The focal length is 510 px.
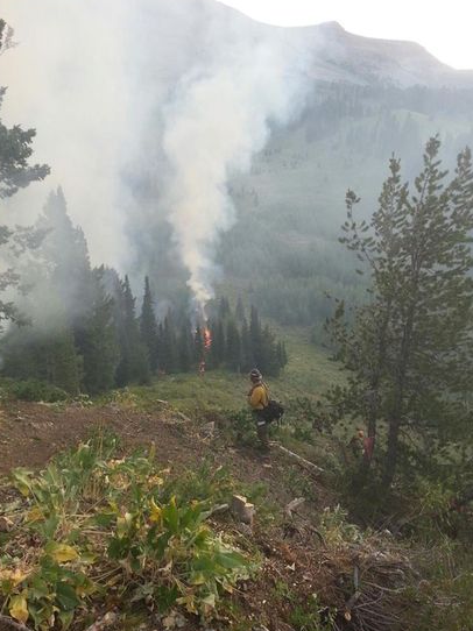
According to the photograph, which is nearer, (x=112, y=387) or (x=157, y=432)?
(x=157, y=432)

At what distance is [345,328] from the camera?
12.9m

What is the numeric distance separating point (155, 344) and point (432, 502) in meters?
71.7

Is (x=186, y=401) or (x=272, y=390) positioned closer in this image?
(x=186, y=401)

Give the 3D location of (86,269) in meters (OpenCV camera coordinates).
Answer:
(-13.73, -4.20, 46.49)

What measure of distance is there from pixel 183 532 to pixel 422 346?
10003 millimetres

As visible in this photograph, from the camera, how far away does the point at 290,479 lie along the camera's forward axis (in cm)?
1099

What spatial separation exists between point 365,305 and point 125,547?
10.8 meters

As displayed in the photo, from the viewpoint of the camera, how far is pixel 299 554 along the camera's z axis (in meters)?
4.33

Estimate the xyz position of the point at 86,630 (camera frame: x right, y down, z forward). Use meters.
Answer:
(-0.83, 1.76, 2.80)

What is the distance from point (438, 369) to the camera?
11875 mm

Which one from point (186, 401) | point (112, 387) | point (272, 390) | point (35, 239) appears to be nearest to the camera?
point (35, 239)

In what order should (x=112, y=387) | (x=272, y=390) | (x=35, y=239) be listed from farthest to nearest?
(x=272, y=390) → (x=112, y=387) → (x=35, y=239)

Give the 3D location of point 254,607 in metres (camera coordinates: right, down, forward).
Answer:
(0.13, 2.02, 3.49)

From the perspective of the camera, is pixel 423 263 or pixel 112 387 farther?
pixel 112 387

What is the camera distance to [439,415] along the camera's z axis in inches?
456

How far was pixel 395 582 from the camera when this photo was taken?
171 inches

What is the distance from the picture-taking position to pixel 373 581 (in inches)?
168

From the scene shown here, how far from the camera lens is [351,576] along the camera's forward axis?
13.8ft

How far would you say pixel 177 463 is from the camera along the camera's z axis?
815 centimetres

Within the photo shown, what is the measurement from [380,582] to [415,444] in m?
8.52

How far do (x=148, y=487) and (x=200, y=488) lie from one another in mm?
688

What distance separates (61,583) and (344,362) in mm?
10719
